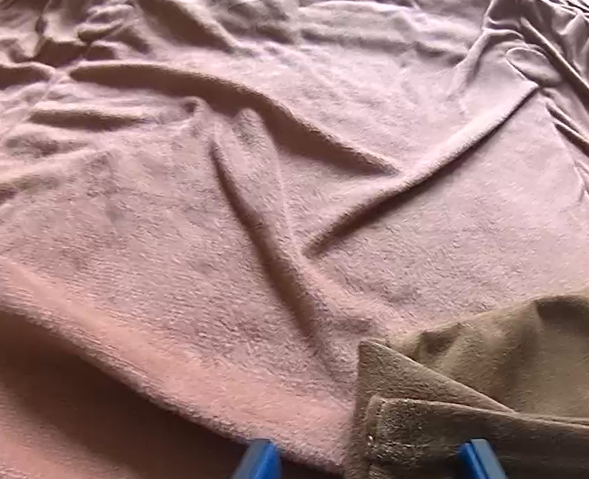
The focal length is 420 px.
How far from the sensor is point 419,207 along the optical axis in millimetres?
193

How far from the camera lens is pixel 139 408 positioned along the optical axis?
0.397ft

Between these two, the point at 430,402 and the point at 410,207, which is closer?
the point at 430,402

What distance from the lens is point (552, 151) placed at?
241mm

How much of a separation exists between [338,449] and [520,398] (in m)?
0.065

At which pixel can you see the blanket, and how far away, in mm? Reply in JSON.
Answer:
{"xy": [225, 205], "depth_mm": 190}

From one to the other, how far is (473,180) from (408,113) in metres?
0.065

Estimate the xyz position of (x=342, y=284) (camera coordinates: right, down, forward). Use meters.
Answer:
(0.019, 0.017, 0.162)

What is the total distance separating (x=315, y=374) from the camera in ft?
0.452

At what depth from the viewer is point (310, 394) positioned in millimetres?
133

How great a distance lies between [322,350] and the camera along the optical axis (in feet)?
0.467

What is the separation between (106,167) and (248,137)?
0.250 ft

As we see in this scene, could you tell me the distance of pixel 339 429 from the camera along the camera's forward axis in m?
0.120

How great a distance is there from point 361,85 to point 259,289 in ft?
0.565

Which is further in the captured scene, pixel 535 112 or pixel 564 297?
pixel 535 112

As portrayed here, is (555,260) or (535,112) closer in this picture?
(555,260)

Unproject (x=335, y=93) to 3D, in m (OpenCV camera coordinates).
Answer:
(0.023, -0.094, 0.259)

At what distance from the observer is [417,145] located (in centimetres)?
22.5
